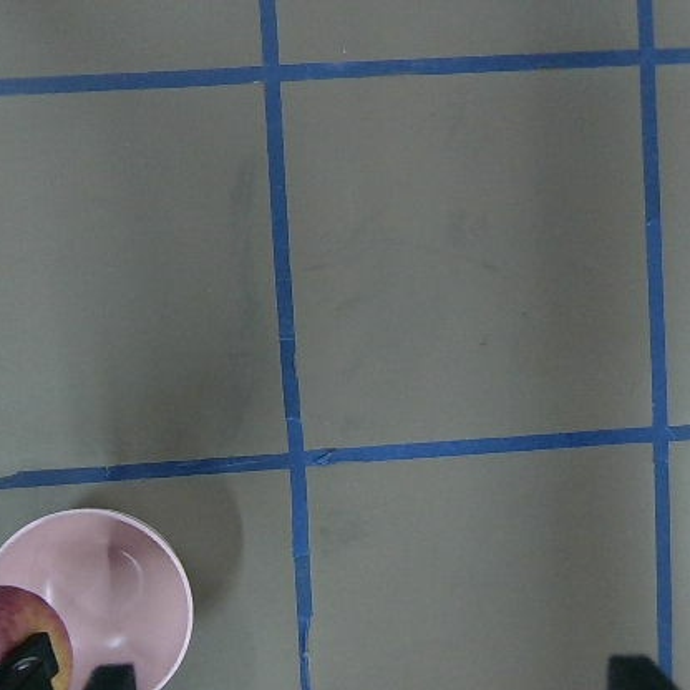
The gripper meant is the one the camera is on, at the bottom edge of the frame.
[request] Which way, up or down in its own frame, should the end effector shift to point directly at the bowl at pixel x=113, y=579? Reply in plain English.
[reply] To aim directly at the bowl at pixel x=113, y=579, the end effector must shift, in its own frame, down.
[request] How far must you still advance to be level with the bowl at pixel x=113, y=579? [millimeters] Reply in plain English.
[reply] Projected onto the approach axis, the distance from the fingertips to the bowl at pixel x=113, y=579 comes to 314 millimeters.
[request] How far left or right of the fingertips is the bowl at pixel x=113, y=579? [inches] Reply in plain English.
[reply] Measured sideways from the fingers, the position of the bowl at pixel x=113, y=579 is 5.4 inches left.
